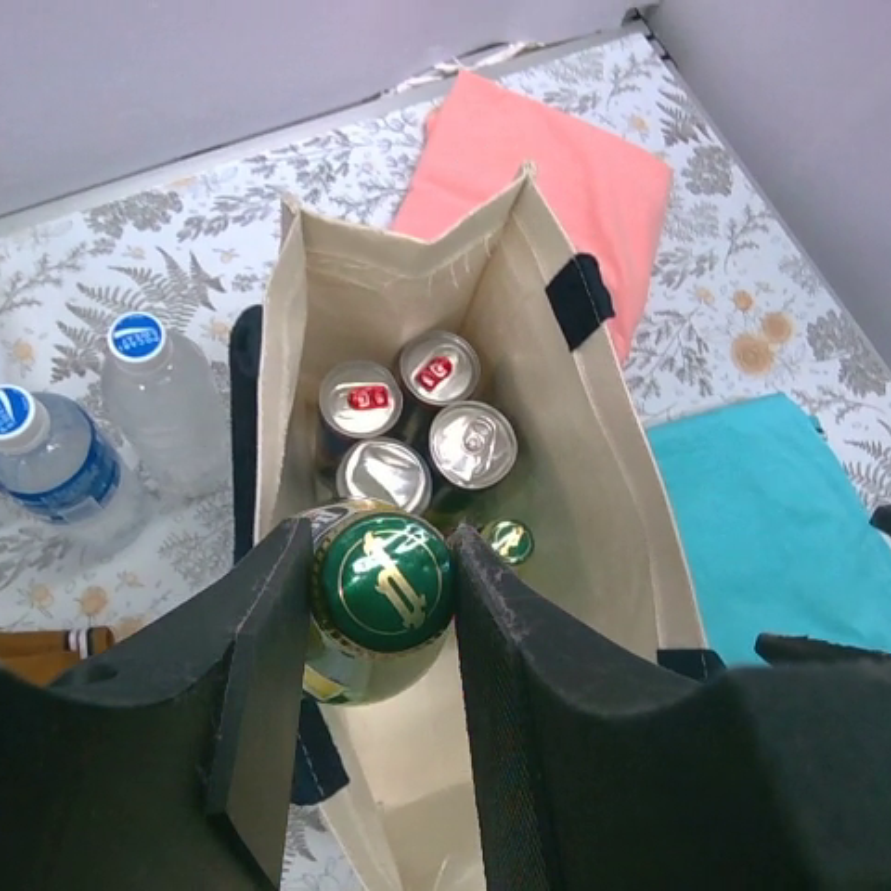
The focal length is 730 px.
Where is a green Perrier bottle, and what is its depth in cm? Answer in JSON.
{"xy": [385, 585], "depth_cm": 12.8}
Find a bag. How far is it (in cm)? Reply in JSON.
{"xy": [355, 292], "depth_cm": 40.0}
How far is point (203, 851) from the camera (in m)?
0.072
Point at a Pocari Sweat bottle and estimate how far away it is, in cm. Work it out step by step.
Position in the image: (162, 398)
Edges: (114, 421), (214, 387)
Span in the image = √((214 − 114)² + (421 − 387)²) = 106 px
Physical span ≈ 6.1 cm
Distance = focal length × physical span ÷ span in the image = 730 × 6.1 ÷ 106 = 42.0 cm
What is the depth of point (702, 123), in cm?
73.0
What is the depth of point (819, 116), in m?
0.666
